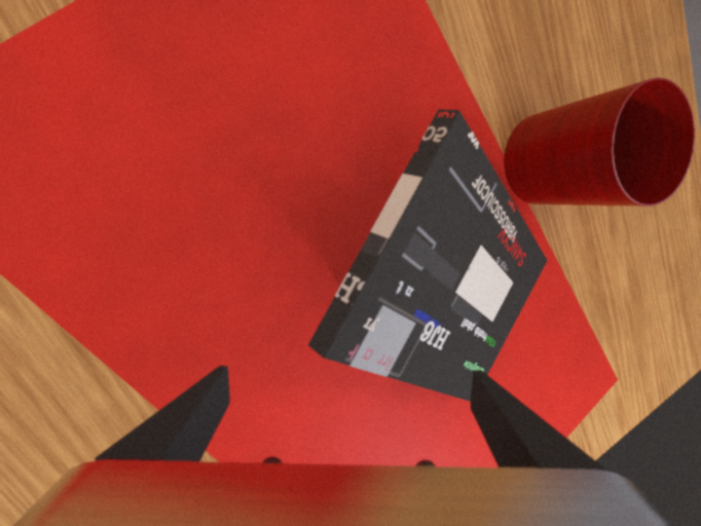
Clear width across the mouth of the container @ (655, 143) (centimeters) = 6.8 cm
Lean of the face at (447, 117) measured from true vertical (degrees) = 24°
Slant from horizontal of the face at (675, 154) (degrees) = 90°
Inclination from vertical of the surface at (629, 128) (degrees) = 1°
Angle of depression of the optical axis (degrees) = 68°
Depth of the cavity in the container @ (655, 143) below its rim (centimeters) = 7.6 cm
